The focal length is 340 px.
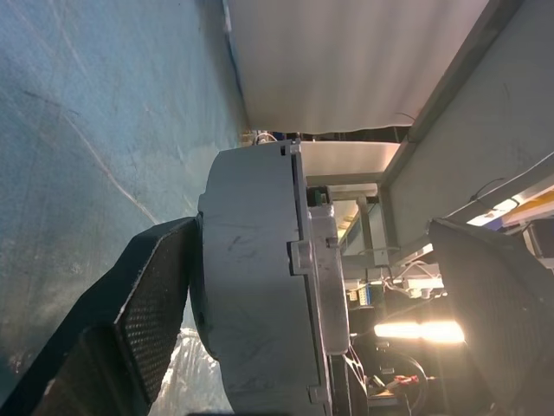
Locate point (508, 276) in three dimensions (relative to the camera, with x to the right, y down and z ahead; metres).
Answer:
(0.047, 0.013, 0.068)

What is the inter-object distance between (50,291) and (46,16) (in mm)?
99

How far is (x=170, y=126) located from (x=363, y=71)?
1.945 ft

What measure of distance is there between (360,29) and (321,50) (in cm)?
8.4

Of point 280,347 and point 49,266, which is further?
point 49,266

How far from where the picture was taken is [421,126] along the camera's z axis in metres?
0.827

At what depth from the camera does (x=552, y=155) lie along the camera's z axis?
18.15 inches

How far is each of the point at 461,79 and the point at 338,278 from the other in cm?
75.6

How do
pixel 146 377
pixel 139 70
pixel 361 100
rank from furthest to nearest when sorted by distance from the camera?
pixel 361 100 > pixel 139 70 > pixel 146 377

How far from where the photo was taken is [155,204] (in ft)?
0.715

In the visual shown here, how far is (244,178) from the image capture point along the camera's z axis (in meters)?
0.101

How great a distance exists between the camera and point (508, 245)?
7.4 centimetres

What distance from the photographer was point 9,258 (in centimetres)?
9.8

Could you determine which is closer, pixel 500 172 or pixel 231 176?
pixel 231 176

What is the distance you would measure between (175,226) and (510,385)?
0.270 ft

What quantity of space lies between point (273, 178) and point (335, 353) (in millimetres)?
53

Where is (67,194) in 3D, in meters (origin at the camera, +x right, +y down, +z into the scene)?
(-0.080, -0.006, 0.128)

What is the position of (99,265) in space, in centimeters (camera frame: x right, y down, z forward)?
(-7.7, 2.4, 14.7)

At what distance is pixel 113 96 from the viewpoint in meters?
0.170

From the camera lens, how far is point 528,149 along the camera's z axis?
510 millimetres

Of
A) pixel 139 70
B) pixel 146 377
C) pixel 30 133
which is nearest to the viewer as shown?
pixel 146 377

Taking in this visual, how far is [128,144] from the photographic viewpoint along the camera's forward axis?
0.605 ft

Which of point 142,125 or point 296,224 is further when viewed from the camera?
point 142,125
